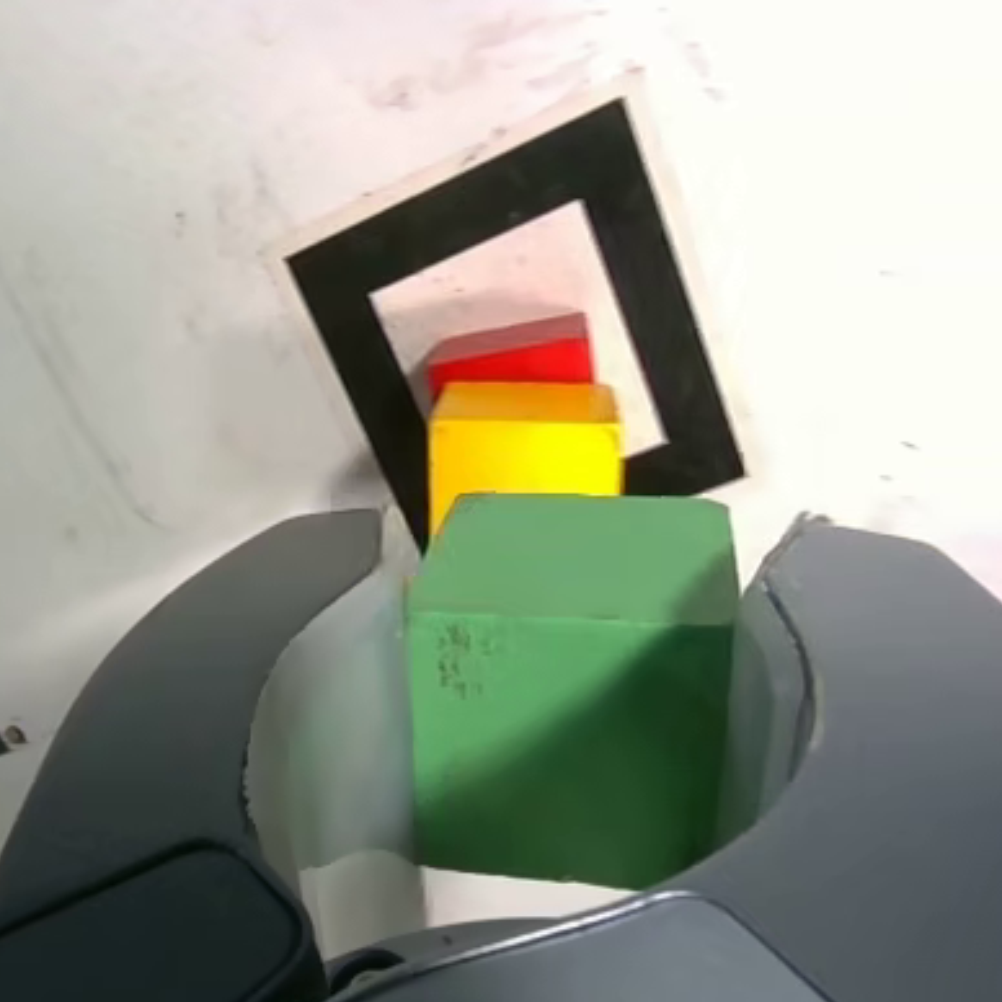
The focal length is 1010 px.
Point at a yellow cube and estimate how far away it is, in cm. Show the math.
Pixel: (502, 437)
Edge pixels: (429, 458), (621, 458)
Span in the image = 621 - 429 = 192 px
Physical span ≈ 4.0 cm
Distance from the camera = focal length · physical span / span in the image = 1010 · 4.0 / 192 = 21.0 cm
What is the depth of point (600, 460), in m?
0.210
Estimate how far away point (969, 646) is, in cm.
8.0
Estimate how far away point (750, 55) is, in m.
0.245
